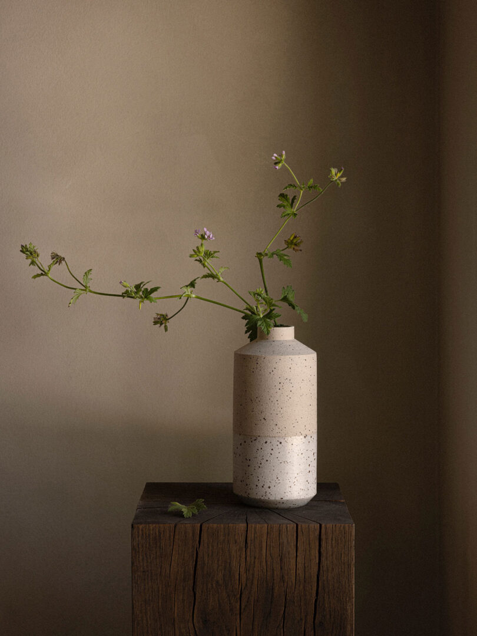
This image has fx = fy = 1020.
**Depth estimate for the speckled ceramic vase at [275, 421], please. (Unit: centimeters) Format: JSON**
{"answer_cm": 128}

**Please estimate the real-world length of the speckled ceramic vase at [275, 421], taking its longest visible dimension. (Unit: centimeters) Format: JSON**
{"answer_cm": 23}

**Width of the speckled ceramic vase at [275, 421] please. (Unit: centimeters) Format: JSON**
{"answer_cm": 10}

